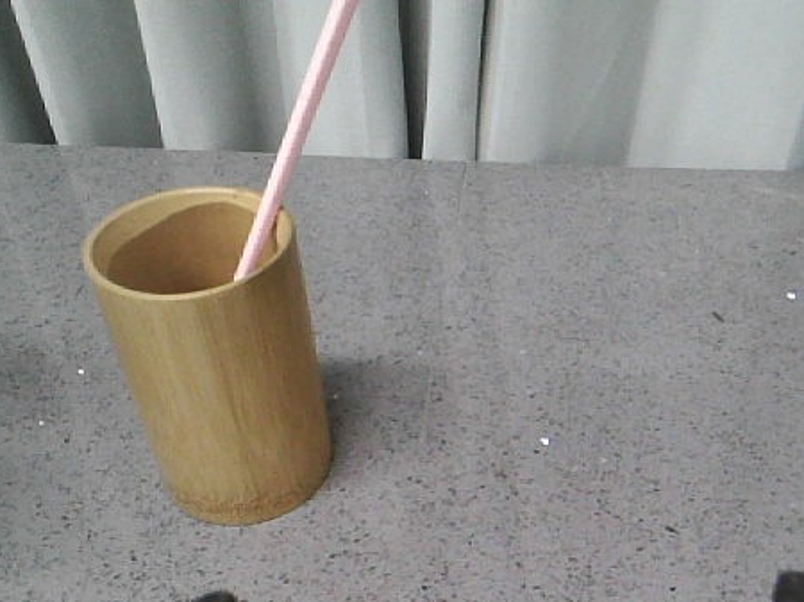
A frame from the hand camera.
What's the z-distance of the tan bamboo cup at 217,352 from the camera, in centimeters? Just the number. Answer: 33.3
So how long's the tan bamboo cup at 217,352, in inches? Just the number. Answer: 5.8
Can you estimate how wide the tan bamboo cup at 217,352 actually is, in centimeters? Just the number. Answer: 7.4
